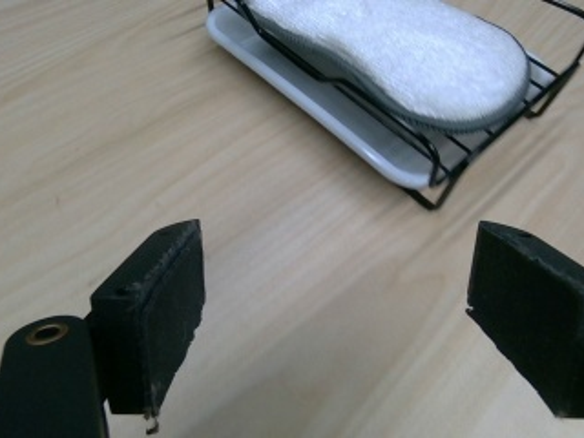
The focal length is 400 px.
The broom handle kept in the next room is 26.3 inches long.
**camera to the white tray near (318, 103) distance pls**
roughly 22.2cm

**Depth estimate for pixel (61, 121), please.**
roughly 23.5cm

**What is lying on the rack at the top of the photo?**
It looks like a fuzzy white scrubbing sponge with a grey edge.

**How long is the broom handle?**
26.3 inches

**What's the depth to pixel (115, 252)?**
roughly 19.2cm

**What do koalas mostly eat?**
Eucalyptus leaves

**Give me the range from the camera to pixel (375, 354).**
roughly 17.0cm

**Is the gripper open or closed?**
The gripper is open.

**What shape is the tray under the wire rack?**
It looks like a long rectangle with rounded corners.

